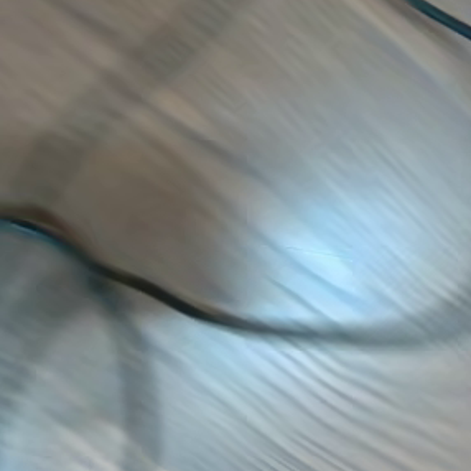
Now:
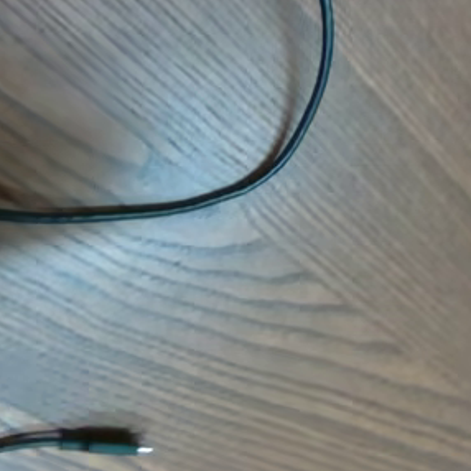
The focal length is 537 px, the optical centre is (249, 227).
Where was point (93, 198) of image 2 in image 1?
[304, 317]
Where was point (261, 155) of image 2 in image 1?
[456, 288]
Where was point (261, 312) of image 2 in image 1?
[445, 447]
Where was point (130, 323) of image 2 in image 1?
[320, 439]
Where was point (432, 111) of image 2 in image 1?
out of view
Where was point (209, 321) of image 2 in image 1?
[394, 449]
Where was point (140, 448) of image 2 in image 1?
out of view
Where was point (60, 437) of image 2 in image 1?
out of view
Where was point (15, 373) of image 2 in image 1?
[213, 469]
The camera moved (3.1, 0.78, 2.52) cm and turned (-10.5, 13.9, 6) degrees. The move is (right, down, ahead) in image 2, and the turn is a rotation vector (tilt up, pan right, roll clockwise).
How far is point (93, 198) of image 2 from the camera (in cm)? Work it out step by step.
In image 1: (304, 317)
Lens distortion: small
With the camera's turn undone = (304, 317) rotated by (10.5, -13.9, -6) degrees = (177, 218)
Shift in x = 177 − 93 = 84 px
Pixels from centre = 177 − 249 = -72 px
Depth = (focal length × move right − pixels from centre × move ahead) ÷ shift = (537 × 3.1 − (-72) × 2.52) ÷ 84 = (1664.7 − (-181.44)) ÷ 84 = 1846.14 ÷ 84 = 22.0 cm
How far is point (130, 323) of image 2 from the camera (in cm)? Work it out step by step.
In image 1: (320, 439)
Lens distortion: small
With the camera's turn undone = (320, 439) rotated by (10.5, -13.9, -6) degrees = (204, 329)
Shift in x = 204 − 130 = 74 px
Pixels from centre = 204 − 249 = -45 px
Depth = (focal length × move right − pixels from centre × move ahead) ÷ shift = (537 × 3.1 − (-45) × 2.52) ÷ 74 = (1664.7 − (-113.4)) ÷ 74 = 1778.1 ÷ 74 = 24.0 cm
